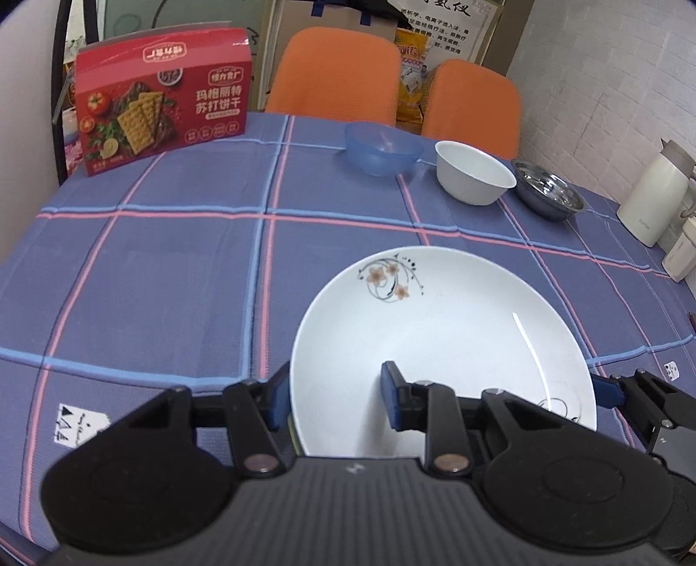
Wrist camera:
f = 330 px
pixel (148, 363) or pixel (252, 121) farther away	pixel (252, 121)
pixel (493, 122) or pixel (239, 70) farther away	pixel (493, 122)
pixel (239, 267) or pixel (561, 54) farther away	pixel (561, 54)
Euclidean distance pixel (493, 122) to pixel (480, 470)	1103 mm
